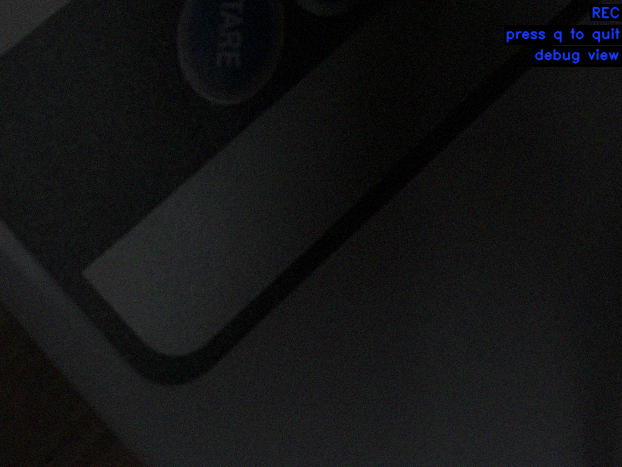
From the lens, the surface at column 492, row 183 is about 3.4 inches away.
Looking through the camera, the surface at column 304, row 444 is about 3.3 inches away.
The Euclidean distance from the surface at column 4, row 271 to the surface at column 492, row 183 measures 1.9 inches.
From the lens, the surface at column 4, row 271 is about 3.5 inches away.
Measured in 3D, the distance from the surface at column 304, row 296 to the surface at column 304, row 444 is 0.5 inches.
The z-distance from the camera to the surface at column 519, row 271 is 3.4 inches.
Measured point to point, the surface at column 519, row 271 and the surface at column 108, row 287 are 1.6 inches apart.
